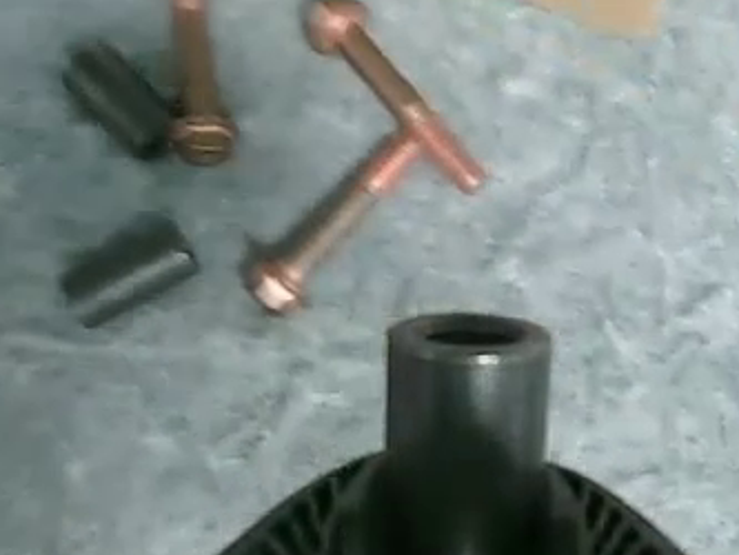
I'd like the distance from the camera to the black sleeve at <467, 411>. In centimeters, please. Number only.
10.3
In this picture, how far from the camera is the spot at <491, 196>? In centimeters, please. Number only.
30.2
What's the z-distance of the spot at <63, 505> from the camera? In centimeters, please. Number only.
28.9
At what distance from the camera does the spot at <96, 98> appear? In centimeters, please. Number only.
30.4
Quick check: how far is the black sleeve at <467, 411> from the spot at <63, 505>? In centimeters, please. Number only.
21.3
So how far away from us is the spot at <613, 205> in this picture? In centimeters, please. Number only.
29.8
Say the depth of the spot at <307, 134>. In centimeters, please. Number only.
31.0
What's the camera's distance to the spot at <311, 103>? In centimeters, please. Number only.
31.2
